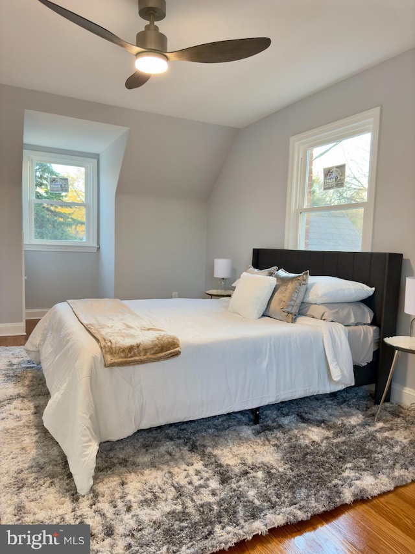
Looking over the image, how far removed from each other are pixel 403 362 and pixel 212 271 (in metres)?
3.02

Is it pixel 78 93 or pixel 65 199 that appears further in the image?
pixel 65 199

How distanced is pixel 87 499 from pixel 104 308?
4.93 feet

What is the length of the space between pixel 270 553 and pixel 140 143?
4192 mm

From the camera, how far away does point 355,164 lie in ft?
10.6

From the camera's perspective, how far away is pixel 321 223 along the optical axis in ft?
11.8

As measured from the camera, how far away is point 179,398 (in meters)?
2.05

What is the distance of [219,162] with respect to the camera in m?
4.99

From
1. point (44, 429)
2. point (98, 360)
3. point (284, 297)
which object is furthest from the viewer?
point (284, 297)

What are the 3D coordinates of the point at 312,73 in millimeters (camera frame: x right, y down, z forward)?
(874, -1684, 3082)

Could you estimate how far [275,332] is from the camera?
241 cm

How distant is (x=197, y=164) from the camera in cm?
495

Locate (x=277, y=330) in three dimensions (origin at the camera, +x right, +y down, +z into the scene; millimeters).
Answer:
(458, 354, 2443)

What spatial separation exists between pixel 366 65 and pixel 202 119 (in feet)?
6.33

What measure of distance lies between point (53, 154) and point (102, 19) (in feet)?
11.1

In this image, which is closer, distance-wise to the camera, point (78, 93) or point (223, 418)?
point (223, 418)

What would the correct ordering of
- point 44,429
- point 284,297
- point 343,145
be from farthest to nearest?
point 343,145, point 284,297, point 44,429

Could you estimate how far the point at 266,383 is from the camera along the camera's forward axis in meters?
2.31

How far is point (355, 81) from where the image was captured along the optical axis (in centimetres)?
311

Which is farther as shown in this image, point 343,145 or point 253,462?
point 343,145

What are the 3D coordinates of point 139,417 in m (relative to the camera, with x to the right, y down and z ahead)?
(-0.36, 0.74, 1.96)

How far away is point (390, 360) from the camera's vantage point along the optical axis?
281 centimetres

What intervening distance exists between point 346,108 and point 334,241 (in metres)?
1.15
